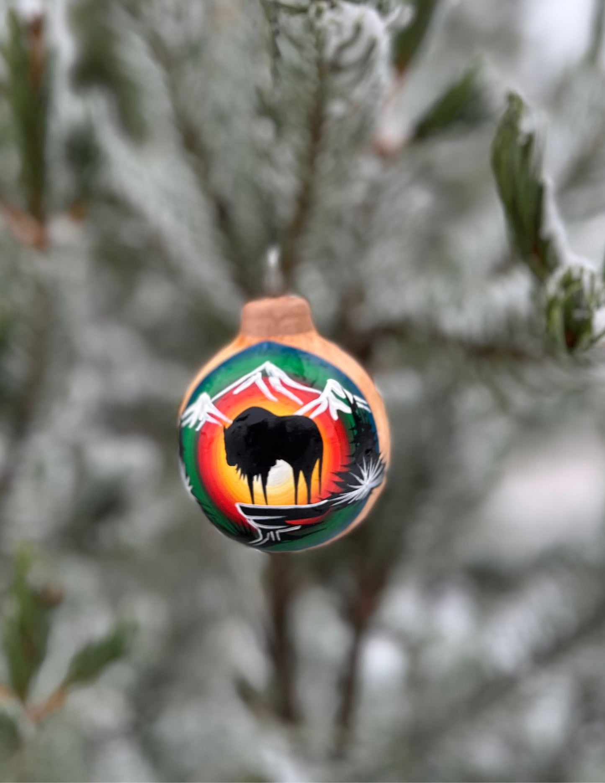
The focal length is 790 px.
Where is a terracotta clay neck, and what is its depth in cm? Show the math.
Position in the image: (276, 317)
Edge pixels: (241, 320), (310, 314)
Size in the image = √((310 - 241)² + (320 - 314)²) = 69 px
Real size ≈ 2.3 cm
Depth = focal length × real size / size in the image = 790 × 2.3 / 69 = 26.3 cm
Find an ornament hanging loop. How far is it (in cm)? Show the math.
Position in the image: (274, 273)
Edge pixels: (273, 245), (275, 296)
Size in the image = √((275 - 273)² + (296 - 245)²) = 51 px
Real size ≈ 1.8 cm
Depth = focal length × real size / size in the image = 790 × 1.8 / 51 = 27.9 cm
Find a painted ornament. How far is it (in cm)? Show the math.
Position in the image: (283, 435)
Edge pixels: (269, 298), (294, 550)
Size in the image = √((294 - 269)² + (550 - 298)²) = 253 px
Real size ≈ 8.0 cm
Depth = focal length × real size / size in the image = 790 × 8.0 / 253 = 25.0 cm
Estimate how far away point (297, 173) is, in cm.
28.1
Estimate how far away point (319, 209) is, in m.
0.298
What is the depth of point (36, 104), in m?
0.298
